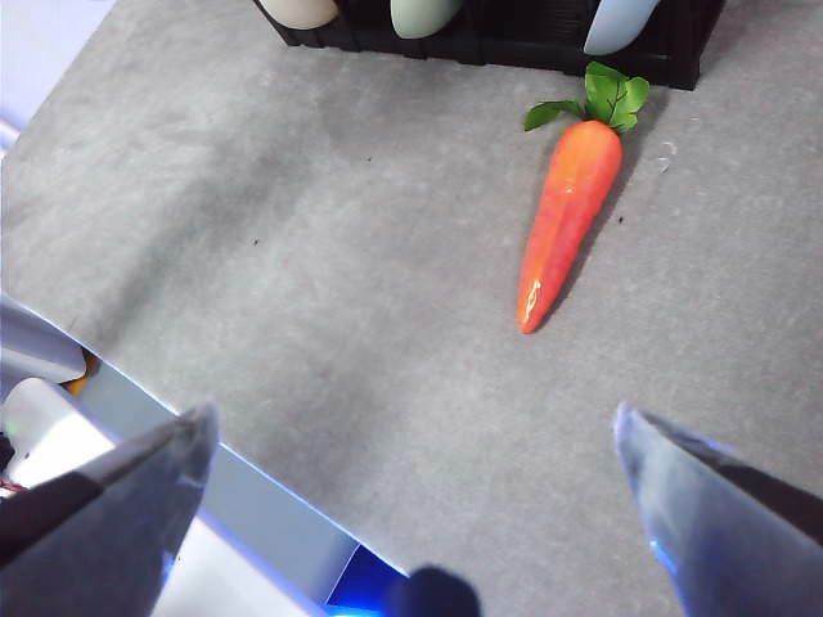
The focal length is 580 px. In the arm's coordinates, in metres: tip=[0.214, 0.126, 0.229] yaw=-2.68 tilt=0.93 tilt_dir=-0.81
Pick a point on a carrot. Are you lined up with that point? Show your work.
Carrot: pixel (567, 219)
Going straight down, the gripper lands at: (564, 537)
Error right in the image ~ 0.026 m
Error up in the image ~ 0.180 m
Image right, in the arm's axes = (cos(yaw), sin(yaw)) = (cos(-2.68), sin(-2.68)) = (-0.895, -0.445)
Image up, in the arm's axes = (-sin(yaw), cos(yaw)) = (0.445, -0.895)
Move = error right * image right + error up * image up = 0.026 * (-0.895, -0.445) + 0.180 * (0.445, -0.895) = (0.057, -0.173) m
Goal = tip + move = (0.214, 0.126) + (0.057, -0.173) = (0.271, -0.047) m
Distance to move = sqrt(0.057**2 + (-0.173)**2) = 0.182 m
Lined up (within 0.02 m)? 0.182 >= 0.02, so no
